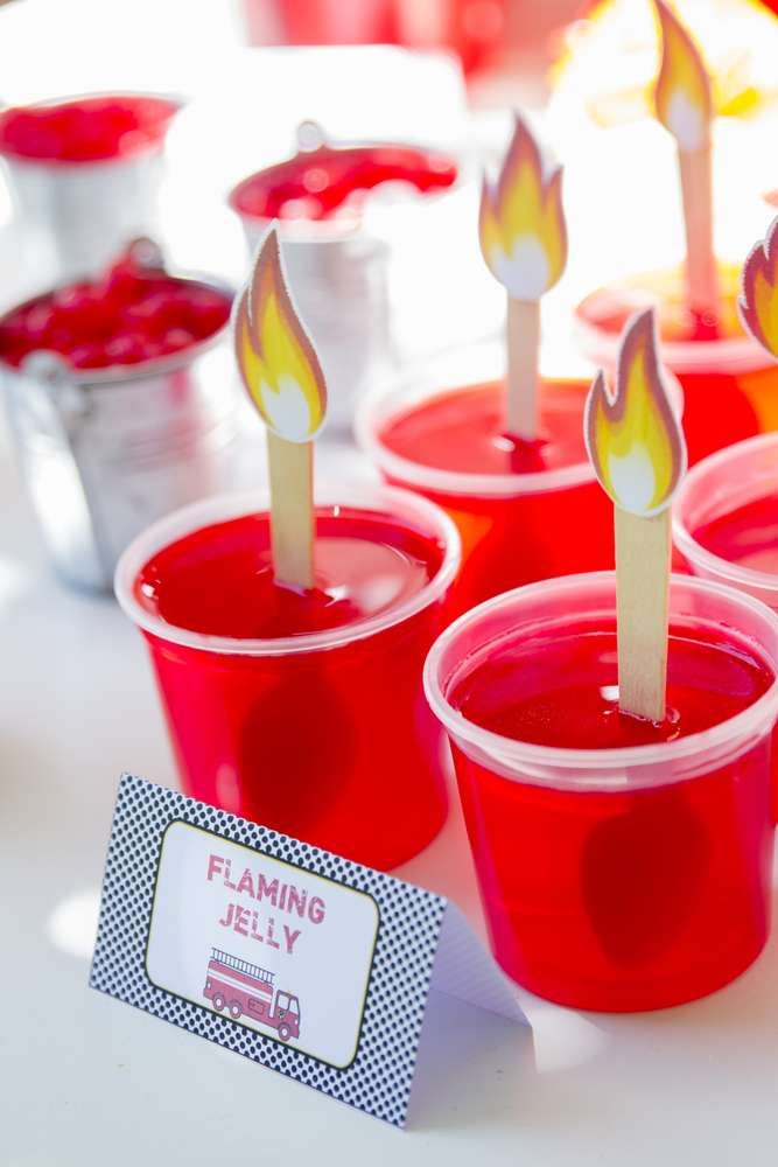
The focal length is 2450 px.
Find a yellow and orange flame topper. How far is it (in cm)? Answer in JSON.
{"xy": [279, 351], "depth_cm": 53.1}
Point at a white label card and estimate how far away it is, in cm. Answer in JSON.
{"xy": [280, 947], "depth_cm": 50.7}
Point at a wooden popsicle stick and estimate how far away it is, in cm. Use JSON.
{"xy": [642, 612], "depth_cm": 49.5}
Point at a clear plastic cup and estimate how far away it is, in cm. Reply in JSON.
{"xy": [308, 694], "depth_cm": 54.5}
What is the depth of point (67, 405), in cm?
65.7
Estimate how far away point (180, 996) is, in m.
0.525
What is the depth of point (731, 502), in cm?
58.2
